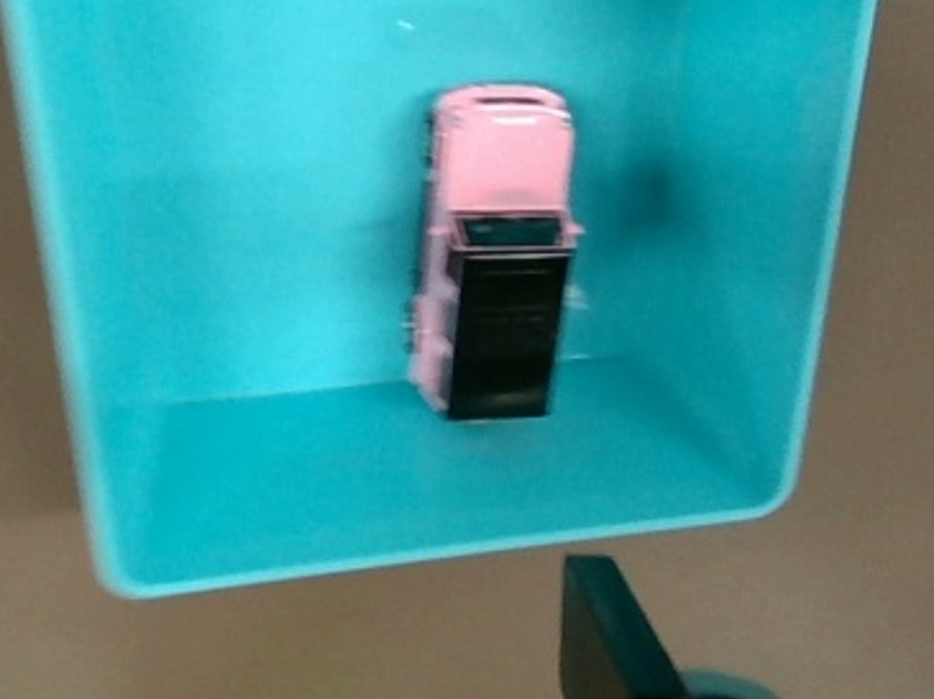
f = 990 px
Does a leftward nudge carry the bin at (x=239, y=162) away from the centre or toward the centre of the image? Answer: Away from the centre.
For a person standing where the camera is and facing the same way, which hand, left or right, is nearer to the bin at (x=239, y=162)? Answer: Left.
